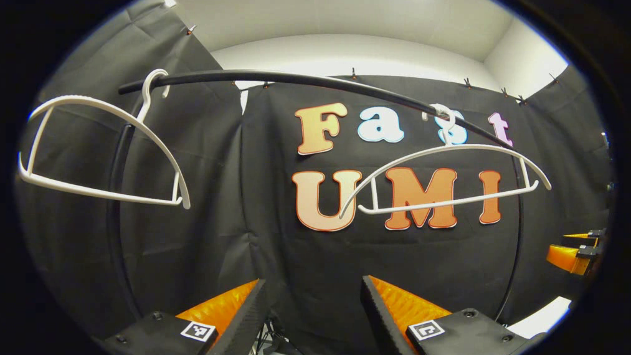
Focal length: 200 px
From the camera's point of view, which is nearer: the surface at (289, 49) or the surface at (234, 244)?
surface at (234, 244)

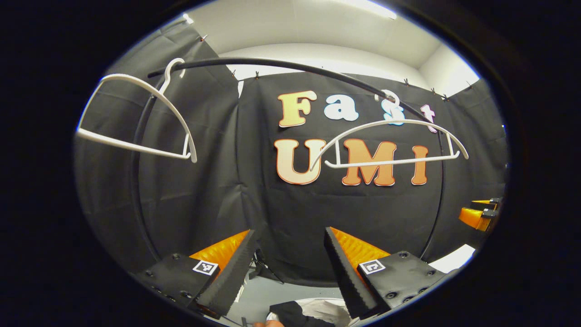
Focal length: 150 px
From the camera's point of view, which is nearer: the surface at (289, 84) or the surface at (303, 175)?
surface at (303, 175)

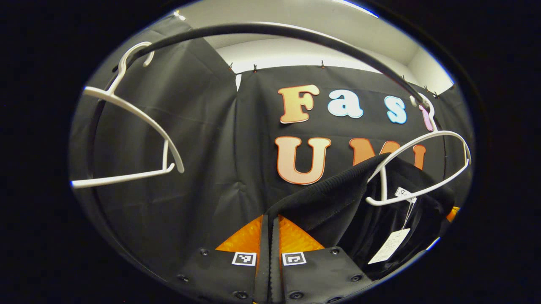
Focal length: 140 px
From the camera's point of view, which is nearer: the surface at (290, 74) or the surface at (218, 223)?
surface at (218, 223)

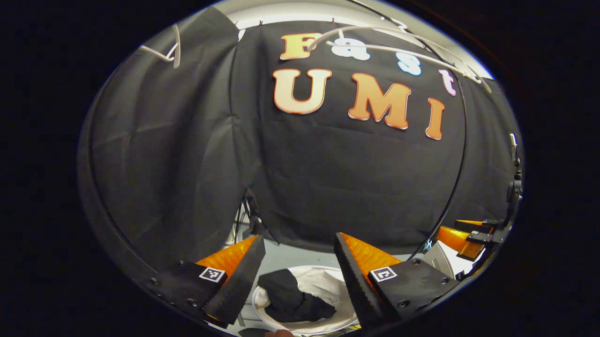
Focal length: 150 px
From the camera's point of view, which is nearer: the surface at (262, 223) or the surface at (385, 148)?
surface at (385, 148)

